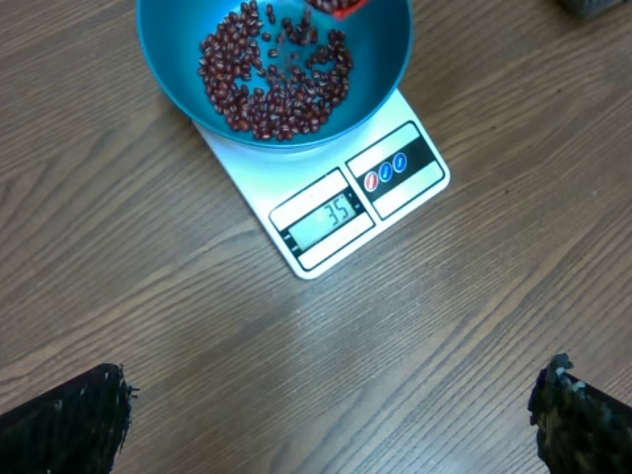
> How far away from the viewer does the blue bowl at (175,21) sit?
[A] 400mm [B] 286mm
B
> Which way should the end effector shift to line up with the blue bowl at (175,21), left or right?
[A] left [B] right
A
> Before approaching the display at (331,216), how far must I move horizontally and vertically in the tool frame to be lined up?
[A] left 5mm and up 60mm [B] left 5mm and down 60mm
B
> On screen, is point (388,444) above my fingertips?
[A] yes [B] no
B
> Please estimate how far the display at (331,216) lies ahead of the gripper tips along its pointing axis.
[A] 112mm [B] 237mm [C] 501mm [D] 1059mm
B
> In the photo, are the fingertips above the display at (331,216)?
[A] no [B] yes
A
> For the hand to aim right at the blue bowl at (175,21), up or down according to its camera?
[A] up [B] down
A
